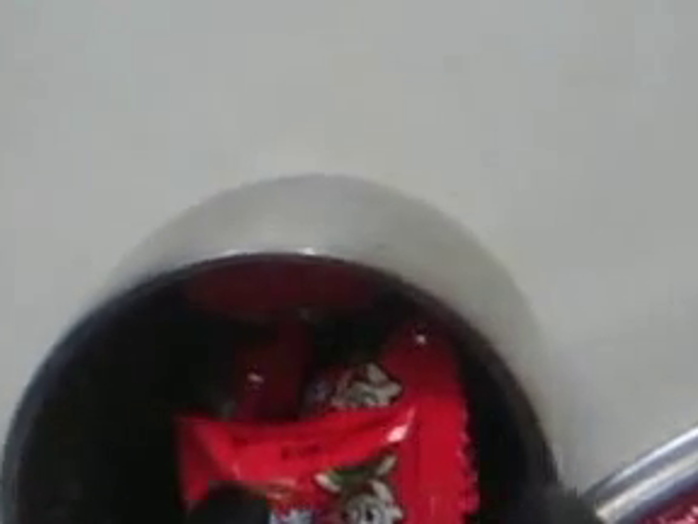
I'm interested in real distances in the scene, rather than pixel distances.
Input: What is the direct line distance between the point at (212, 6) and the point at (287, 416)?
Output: About 3.1 in apart.
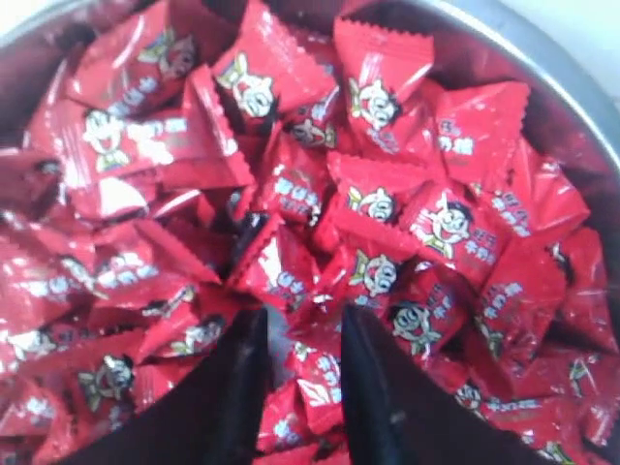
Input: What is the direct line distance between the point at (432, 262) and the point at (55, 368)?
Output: About 4.4 in apart.
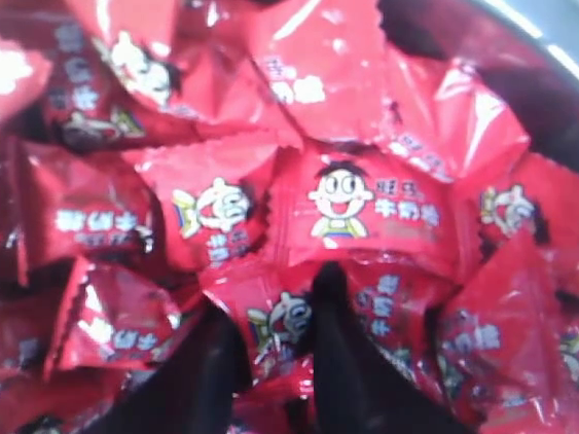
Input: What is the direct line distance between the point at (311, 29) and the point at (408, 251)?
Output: About 1.9 in apart.
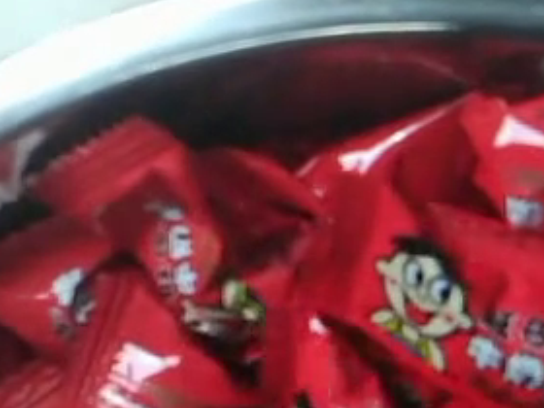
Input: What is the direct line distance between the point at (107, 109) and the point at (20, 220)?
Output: About 1.0 in apart.
